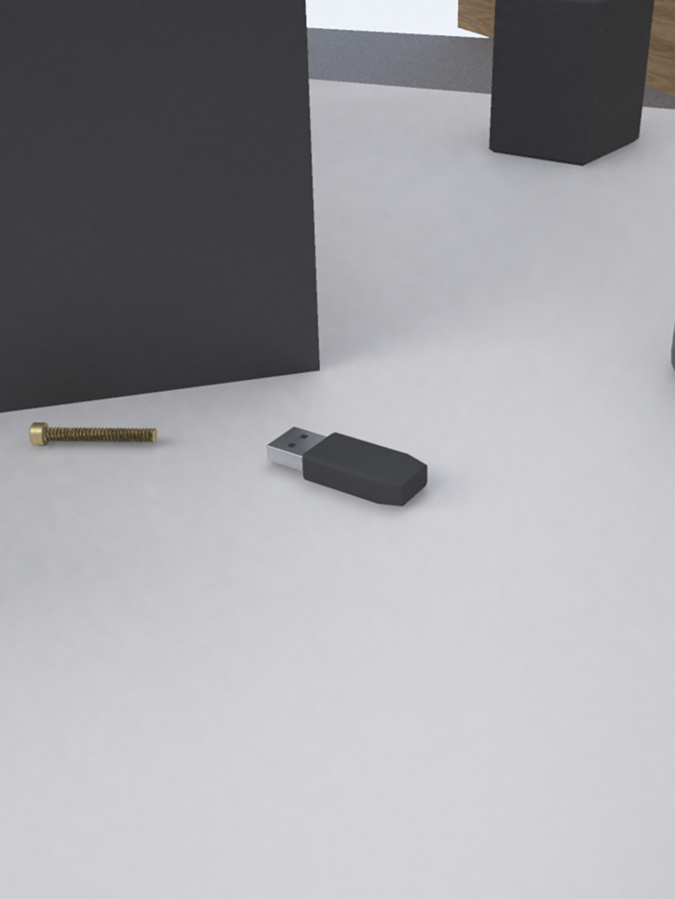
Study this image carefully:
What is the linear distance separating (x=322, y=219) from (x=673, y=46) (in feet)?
11.428

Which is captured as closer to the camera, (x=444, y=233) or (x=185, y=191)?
(x=185, y=191)

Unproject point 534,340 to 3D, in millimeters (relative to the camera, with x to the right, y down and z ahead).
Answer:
(62, -34, 334)

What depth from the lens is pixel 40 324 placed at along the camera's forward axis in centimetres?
29.1

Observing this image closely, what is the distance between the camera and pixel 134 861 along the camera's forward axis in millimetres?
165

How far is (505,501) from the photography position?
0.253 metres

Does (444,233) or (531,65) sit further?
(531,65)

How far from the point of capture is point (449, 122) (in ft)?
1.971

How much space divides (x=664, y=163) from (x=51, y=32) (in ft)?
1.125

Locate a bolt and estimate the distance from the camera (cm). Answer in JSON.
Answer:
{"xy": [88, 434], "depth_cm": 28.0}

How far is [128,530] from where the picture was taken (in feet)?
0.808

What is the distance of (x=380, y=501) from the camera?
0.252m

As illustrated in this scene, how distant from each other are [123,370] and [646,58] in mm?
356

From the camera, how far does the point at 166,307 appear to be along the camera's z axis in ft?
0.977

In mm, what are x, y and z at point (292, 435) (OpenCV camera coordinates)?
(-12, -4, 272)

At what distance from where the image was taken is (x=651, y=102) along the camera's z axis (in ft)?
11.375

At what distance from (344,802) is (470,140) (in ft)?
1.482

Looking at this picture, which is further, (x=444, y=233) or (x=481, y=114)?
(x=481, y=114)
